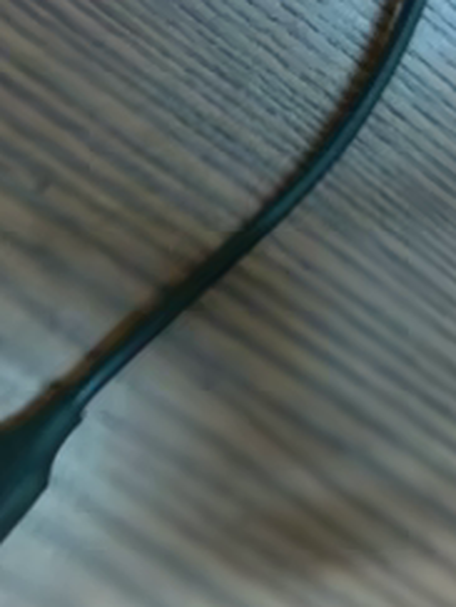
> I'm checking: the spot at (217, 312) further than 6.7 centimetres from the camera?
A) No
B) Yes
B
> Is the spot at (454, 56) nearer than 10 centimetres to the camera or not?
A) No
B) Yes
A
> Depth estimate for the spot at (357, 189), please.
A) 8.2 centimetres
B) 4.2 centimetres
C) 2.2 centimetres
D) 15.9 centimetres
D
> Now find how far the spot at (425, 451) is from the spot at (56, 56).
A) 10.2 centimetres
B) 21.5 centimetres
A
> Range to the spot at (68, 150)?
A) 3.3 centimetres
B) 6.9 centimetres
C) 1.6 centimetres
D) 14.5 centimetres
D
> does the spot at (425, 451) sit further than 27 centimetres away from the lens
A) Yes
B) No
B
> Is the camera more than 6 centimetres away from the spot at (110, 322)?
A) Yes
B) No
A
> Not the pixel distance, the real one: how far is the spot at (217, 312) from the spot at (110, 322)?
2.0 centimetres
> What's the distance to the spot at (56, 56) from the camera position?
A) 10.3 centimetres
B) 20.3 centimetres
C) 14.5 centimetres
C
